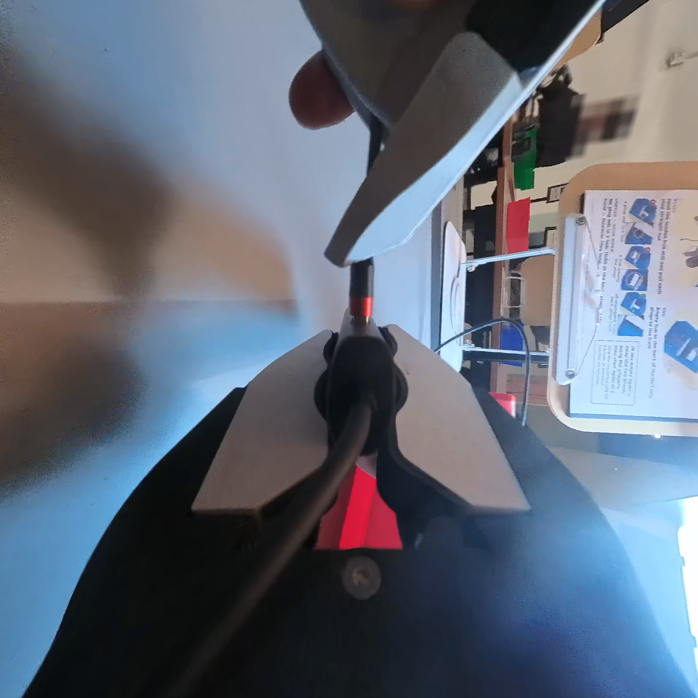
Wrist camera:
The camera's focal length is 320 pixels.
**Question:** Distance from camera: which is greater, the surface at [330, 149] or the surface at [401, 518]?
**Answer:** surface at [330, 149]

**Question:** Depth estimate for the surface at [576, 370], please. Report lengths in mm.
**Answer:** 386

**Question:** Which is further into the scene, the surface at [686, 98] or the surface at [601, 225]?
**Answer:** surface at [686, 98]

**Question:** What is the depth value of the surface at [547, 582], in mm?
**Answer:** 49

